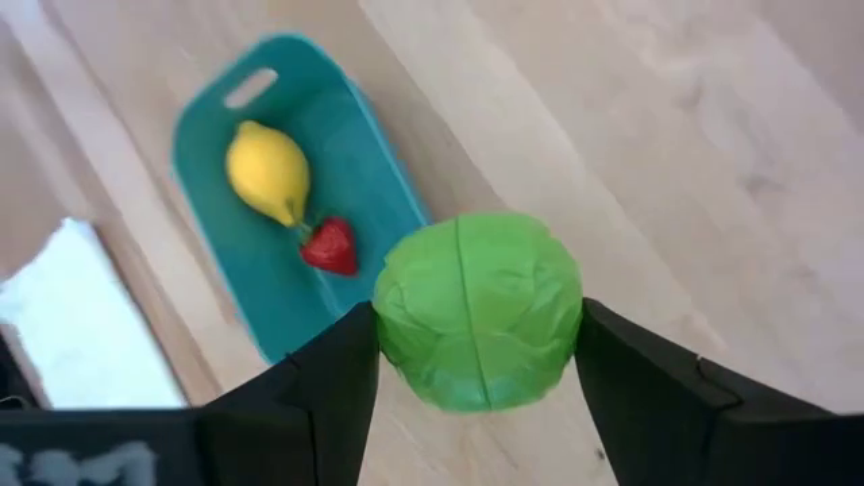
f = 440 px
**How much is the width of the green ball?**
It's about 4.3 cm across.

